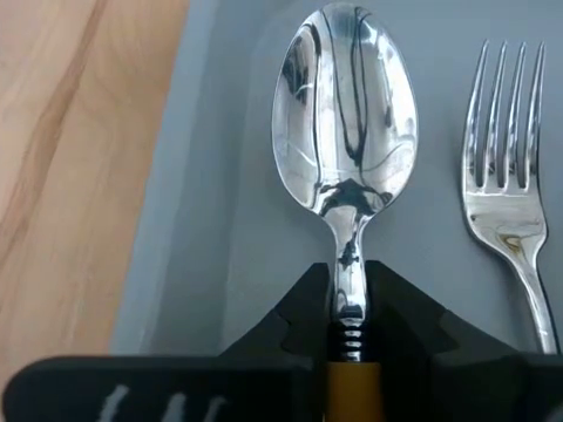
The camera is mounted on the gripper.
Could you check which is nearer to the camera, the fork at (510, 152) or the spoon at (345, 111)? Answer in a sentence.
Between the fork at (510, 152) and the spoon at (345, 111), the lens is nearest to the spoon.

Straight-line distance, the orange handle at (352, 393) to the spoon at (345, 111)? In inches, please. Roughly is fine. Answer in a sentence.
Measured in 3D, the distance from the orange handle at (352, 393) to the spoon at (345, 111) is 3in.

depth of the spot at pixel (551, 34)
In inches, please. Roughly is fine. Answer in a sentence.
The spot at pixel (551, 34) appears at a camera distance of 6in.

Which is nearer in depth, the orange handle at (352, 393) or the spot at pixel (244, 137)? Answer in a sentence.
Between the orange handle at (352, 393) and the spot at pixel (244, 137), the one more in the foreground is the orange handle at (352, 393).

